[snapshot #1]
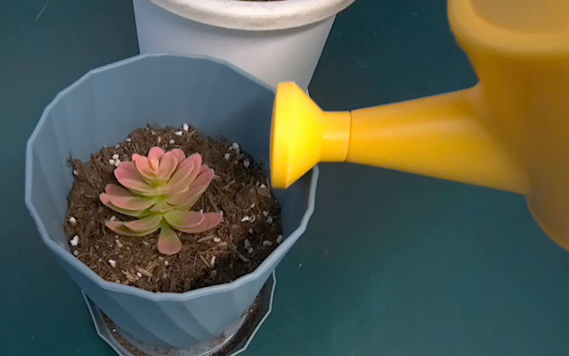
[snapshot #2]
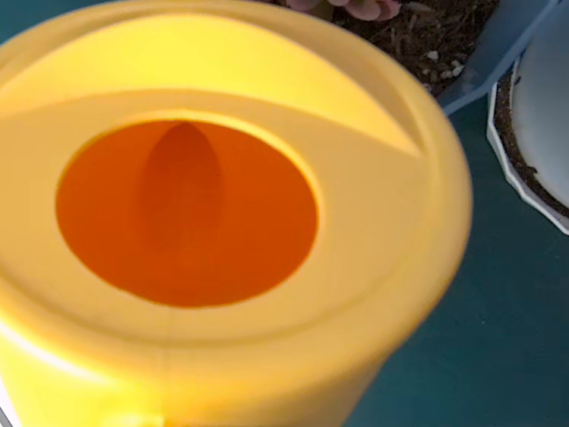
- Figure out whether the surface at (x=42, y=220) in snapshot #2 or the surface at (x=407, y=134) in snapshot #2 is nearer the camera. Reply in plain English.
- Depth-wise, of the surface at (x=407, y=134) in snapshot #2 and the surface at (x=42, y=220) in snapshot #2, the nearer is the surface at (x=42, y=220) in snapshot #2.
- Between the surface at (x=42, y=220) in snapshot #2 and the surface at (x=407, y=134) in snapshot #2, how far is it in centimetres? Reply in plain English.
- A string stretched from the surface at (x=407, y=134) in snapshot #2 to the surface at (x=42, y=220) in snapshot #2 would measure 6.1 centimetres.
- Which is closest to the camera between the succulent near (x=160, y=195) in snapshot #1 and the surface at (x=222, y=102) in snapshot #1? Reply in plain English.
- The nearer to the camera, of the succulent near (x=160, y=195) in snapshot #1 and the surface at (x=222, y=102) in snapshot #1, is the succulent near (x=160, y=195) in snapshot #1.
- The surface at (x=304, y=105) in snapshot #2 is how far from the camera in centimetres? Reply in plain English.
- Seen from the camera, the surface at (x=304, y=105) in snapshot #2 lies at a depth of 9.7 centimetres.
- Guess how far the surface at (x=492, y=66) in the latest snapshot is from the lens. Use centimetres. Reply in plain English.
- The surface at (x=492, y=66) in the latest snapshot has a depth from the camera of 23.1 centimetres.
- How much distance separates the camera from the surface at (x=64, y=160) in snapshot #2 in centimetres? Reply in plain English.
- The surface at (x=64, y=160) in snapshot #2 lies at roughly 7.8 centimetres from the camera.
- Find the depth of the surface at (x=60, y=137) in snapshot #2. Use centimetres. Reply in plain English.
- The estimated depth of the surface at (x=60, y=137) in snapshot #2 from the camera is 8.0 centimetres.
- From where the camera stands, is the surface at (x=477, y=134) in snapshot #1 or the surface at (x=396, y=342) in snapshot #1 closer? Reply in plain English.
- For the surface at (x=477, y=134) in snapshot #1 versus the surface at (x=396, y=342) in snapshot #1, closer to the camera is the surface at (x=477, y=134) in snapshot #1.
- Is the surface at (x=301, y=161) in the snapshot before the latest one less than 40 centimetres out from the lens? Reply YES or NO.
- YES
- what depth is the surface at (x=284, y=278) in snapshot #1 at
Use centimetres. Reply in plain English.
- The camera is separated from the surface at (x=284, y=278) in snapshot #1 by 30.2 centimetres.
